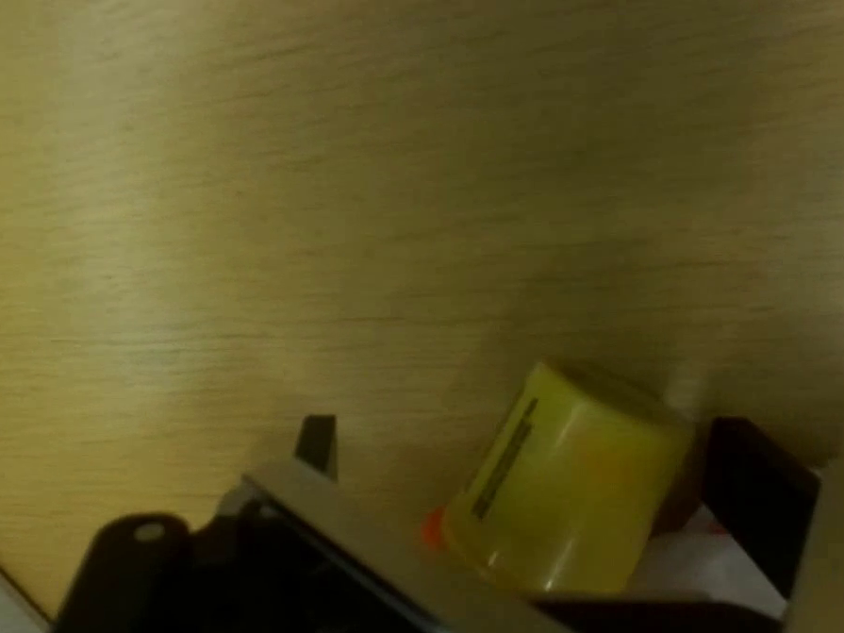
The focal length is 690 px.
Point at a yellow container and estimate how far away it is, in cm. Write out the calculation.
Pixel: (570, 481)
Edges: (493, 442), (650, 531)
Size in pixels = √((650 - 493)² + (531 - 442)²) = 180 px
Real size ≈ 3.8 cm
Depth = focal length × real size / size in pixels = 690 × 3.8 / 180 = 14.6 cm
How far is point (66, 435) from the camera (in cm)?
24.2
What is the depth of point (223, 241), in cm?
19.6
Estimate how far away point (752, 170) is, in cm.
14.7
